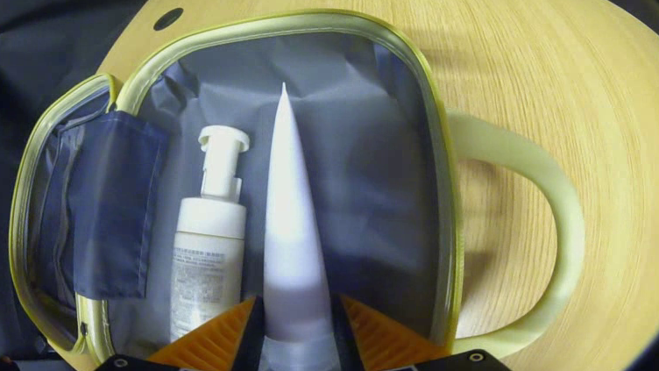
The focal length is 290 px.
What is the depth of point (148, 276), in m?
0.210
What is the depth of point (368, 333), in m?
0.096
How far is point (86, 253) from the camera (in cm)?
16.2
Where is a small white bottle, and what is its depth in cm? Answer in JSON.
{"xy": [206, 283], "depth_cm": 16.0}
